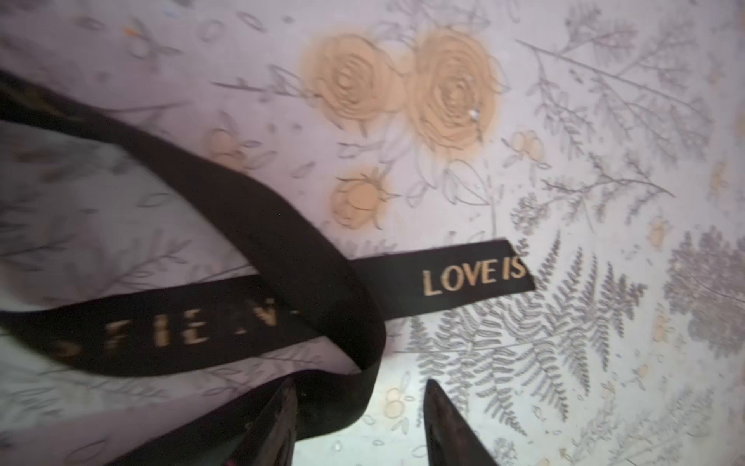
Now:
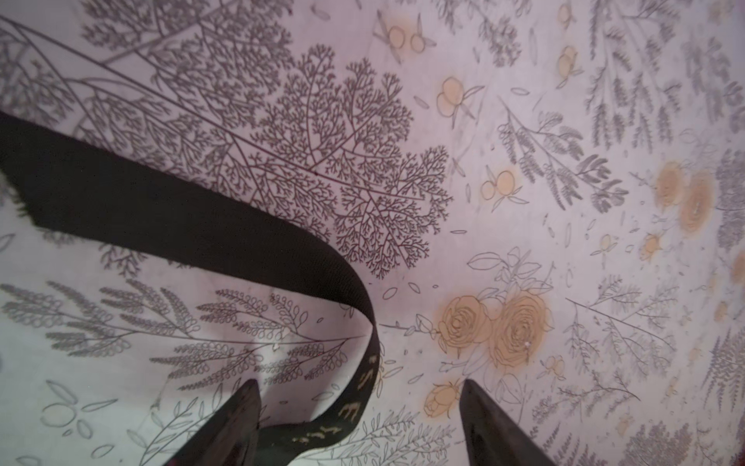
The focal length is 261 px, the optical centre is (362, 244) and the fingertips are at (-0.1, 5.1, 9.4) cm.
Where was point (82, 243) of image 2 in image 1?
out of view
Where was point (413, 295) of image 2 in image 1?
[253, 34]
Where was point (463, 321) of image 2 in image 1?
[354, 77]
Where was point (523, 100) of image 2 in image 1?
out of view
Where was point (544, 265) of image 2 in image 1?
out of view
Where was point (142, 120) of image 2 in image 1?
out of view
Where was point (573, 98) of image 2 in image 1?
out of view
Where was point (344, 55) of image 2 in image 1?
out of view
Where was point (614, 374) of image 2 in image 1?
[626, 159]
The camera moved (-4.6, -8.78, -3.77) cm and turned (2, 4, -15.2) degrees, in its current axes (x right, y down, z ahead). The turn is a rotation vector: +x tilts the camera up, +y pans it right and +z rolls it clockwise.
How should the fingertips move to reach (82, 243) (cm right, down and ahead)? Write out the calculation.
Match in image 1: out of view, so can't triangulate
Estimated depth ≈ 7.7 cm
Right of the camera = (x - centre x) * depth / focal length = (82 - 362) * 7.7 / 261 = -8.3 cm
Down from the camera = (y - centre y) * depth / focal length = (243 - 244) * 7.7 / 261 = 0.0 cm
Offset = (right, down, depth) - fingertips = (-8.3, 0.0, 7.7) - (-0.1, 5.1, 9.4) = (-8.2, -5.1, -1.7) cm
Is that point where the fingertips would close? no
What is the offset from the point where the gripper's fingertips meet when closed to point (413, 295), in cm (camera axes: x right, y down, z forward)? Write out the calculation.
Match in image 1: (253, 34)
Lens distortion: small
Corrected for the turn = (253, 34) rotated by (-2, -4, 15.2) degrees = (293, 21)
Disparity in y = 21 - 295 = -274 px
Pixels from centre = 21 - 244 = -223 px
Depth = (focal length * move down - pixels from centre * move ahead) / disparity = (261 * (-8.78) - (-223) * (-3.77)) / (-274) = (-2291.58 - 840.71) / (-274) = -3132.29 / (-274) = 11.4 cm
Right of the camera = (x - centre x) * depth / focal length = (413 - 362) * 11.4 / 261 = 2.2 cm
Down from the camera = (y - centre y) * depth / focal length = (295 - 244) * 11.4 / 261 = 2.2 cm
Offset = (right, down, depth) - fingertips = (2.2, 2.2, 11.4) - (-0.1, 5.1, 9.4) = (2.3, -2.9, 2.0) cm
Is that point where the fingertips would close? no
